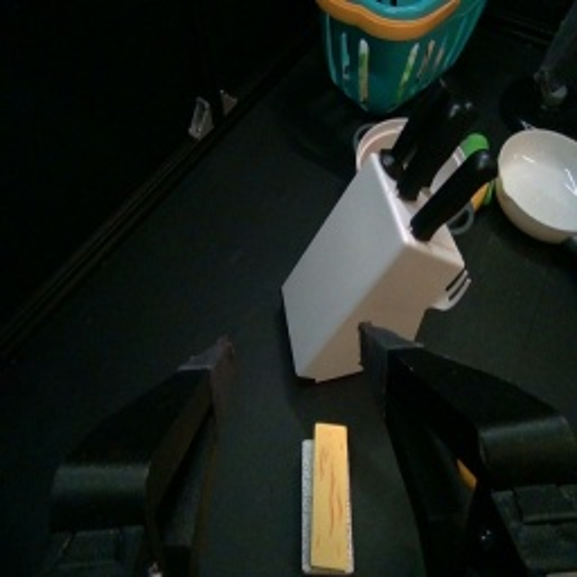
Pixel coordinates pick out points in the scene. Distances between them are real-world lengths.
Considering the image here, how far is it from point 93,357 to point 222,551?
6.82 inches

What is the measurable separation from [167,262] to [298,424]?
0.593 ft

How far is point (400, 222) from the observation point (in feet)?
0.67

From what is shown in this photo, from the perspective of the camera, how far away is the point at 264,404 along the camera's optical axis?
28.6cm

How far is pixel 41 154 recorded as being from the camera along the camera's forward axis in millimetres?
301

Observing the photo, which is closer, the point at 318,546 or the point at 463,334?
the point at 318,546

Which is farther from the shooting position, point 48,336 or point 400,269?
point 48,336

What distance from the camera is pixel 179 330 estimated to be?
321 mm

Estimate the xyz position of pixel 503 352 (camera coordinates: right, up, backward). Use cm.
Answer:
(17.7, -3.8, -29.0)

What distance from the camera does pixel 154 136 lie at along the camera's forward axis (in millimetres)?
382

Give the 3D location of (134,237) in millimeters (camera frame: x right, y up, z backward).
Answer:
(-164, 42, -371)

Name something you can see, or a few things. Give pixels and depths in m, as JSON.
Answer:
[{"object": "white bowl", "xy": [544, 181], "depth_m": 0.355}, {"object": "small tan block", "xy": [332, 496], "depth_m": 0.227}]

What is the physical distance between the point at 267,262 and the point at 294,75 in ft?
0.78

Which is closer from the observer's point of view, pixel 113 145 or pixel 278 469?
pixel 278 469

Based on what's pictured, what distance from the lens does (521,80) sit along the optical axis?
0.43 metres

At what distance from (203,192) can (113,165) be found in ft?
0.30

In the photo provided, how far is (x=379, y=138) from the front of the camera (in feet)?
1.16

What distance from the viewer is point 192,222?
374 mm
